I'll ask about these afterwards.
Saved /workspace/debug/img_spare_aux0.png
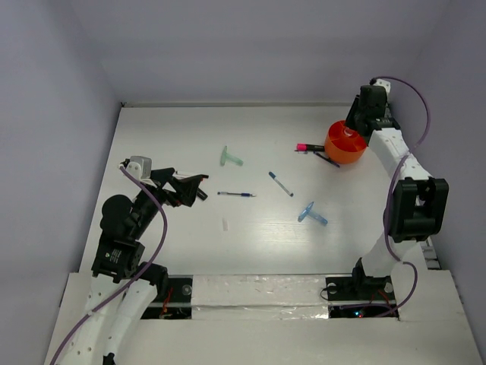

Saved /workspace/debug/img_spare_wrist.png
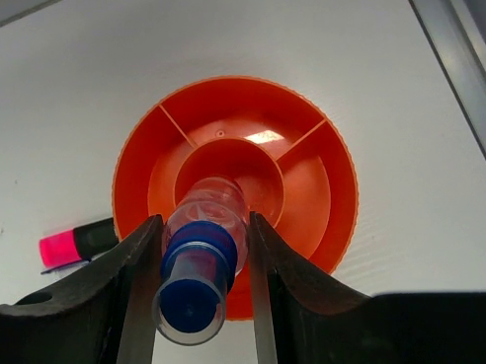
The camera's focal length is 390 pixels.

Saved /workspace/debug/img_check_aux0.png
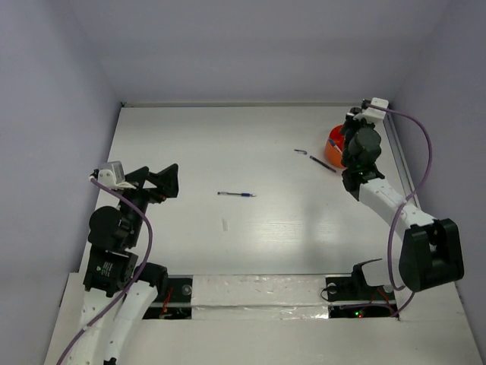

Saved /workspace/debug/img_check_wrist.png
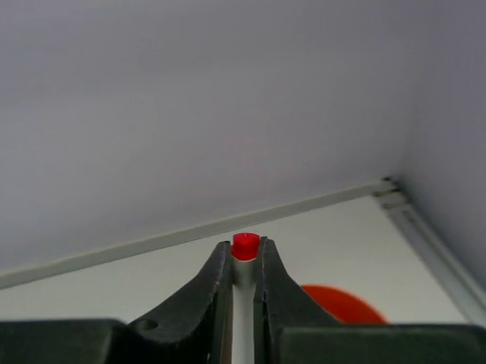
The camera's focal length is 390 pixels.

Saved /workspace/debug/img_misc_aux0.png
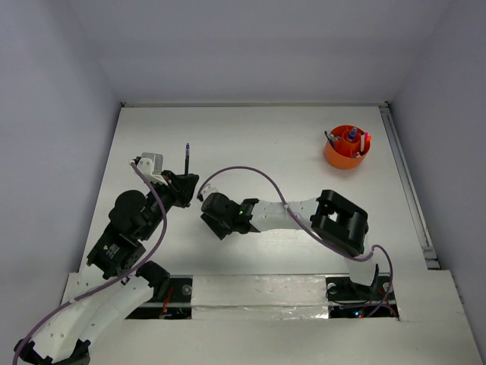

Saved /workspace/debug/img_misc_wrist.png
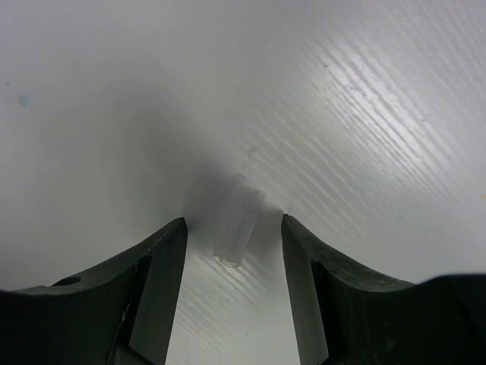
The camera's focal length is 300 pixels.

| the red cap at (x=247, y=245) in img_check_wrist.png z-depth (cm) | 13.4 |
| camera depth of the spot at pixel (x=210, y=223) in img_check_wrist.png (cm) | 56.9 |
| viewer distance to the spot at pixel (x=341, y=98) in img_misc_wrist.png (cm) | 13.6 |
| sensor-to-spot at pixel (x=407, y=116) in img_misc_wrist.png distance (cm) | 13.9 |
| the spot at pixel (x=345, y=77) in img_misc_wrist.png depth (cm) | 13.3 |
